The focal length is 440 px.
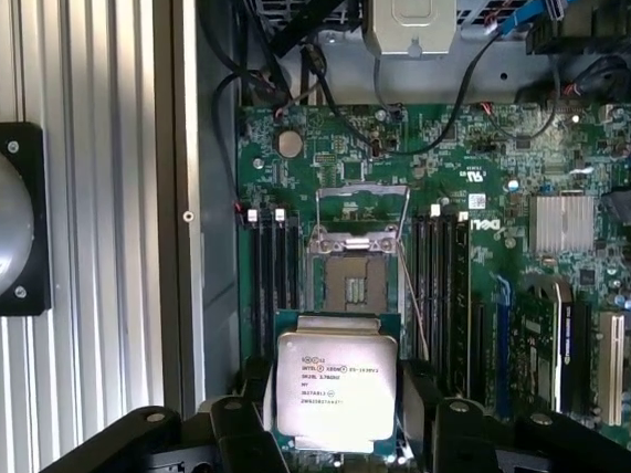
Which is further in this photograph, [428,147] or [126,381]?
[126,381]

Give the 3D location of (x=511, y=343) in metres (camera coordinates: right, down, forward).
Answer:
(0.145, 0.079, 0.325)

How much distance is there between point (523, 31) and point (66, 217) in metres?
0.401

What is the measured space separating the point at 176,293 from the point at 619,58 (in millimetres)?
348

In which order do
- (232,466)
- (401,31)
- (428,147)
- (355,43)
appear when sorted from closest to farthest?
1. (232,466)
2. (401,31)
3. (428,147)
4. (355,43)

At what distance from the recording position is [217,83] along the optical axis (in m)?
0.246

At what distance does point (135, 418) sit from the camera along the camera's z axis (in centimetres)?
9.6

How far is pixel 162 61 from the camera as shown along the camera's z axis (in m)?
0.183

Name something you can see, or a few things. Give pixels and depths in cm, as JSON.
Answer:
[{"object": "open cpu socket", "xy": [353, 275], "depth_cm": 33.6}, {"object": "green motherboard", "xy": [481, 195], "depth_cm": 33.8}]

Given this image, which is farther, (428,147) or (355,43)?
(355,43)

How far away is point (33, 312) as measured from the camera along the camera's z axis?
354 mm

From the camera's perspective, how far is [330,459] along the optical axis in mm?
345

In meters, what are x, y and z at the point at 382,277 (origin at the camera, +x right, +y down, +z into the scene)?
(0.052, 0.032, 0.336)

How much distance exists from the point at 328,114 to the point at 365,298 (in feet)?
0.474

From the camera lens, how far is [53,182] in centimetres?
35.7

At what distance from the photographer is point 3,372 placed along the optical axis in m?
0.363

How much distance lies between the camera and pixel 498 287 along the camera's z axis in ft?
1.108

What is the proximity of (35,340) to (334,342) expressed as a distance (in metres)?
0.336
